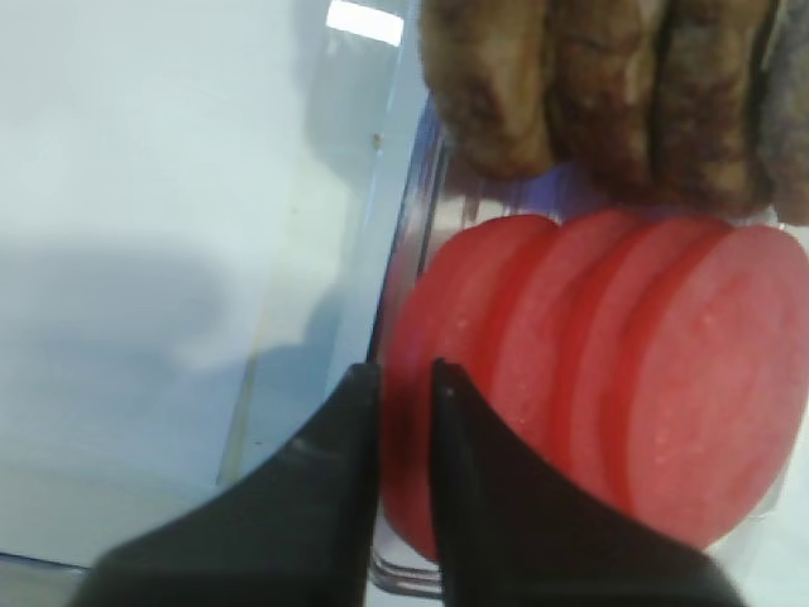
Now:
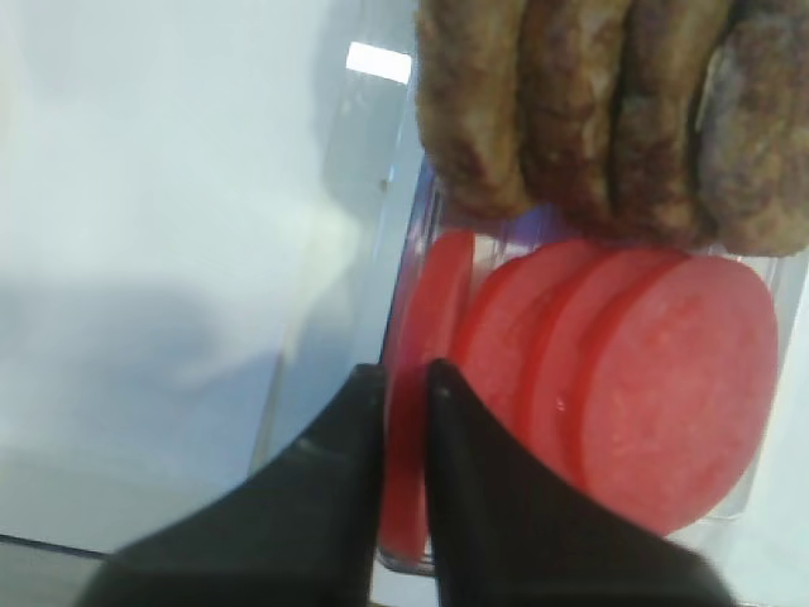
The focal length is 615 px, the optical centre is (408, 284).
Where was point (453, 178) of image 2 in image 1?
[463, 127]
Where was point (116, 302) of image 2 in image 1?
[65, 279]
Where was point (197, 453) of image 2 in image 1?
[164, 450]
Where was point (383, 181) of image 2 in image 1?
[375, 136]
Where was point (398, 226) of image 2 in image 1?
[393, 192]
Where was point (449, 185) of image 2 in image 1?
[458, 136]
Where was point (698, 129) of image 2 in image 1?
[765, 69]
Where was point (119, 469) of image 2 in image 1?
[75, 469]
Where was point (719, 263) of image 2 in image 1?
[767, 234]
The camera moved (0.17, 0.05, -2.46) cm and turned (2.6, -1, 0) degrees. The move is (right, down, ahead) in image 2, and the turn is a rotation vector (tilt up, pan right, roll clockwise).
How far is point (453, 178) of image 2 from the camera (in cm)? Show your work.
In image 1: (463, 127)
Lens distortion: small
Corrected for the turn = (463, 127) rotated by (-2.6, 1, 0) degrees = (473, 156)
Disparity in y = 156 − 178 = -22 px
Pixels from centre = 156 − 284 = -128 px
Depth = (focal length × move down − pixels from centre × move ahead) ÷ disparity = (615 × 0.05 − (-128) × (-2.46)) ÷ (-22) = (30.75 − 314.88) ÷ (-22) = -284.13 ÷ (-22) = 12.9 cm
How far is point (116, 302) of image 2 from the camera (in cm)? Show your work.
In image 1: (65, 279)
Lens distortion: small
Corrected for the turn = (65, 279) rotated by (-2.6, 1, 0) degrees = (79, 307)
Disparity in x = 79 − 116 = -37 px
Pixels from centre = 79 − 408 = -329 px
Depth = (focal length × move right − pixels from centre × move ahead) ÷ disparity = (615 × 0.17 − (-329) × (-2.46)) ÷ (-37) = (104.55 − 809.34) ÷ (-37) = -704.79 ÷ (-37) = 19.0 cm
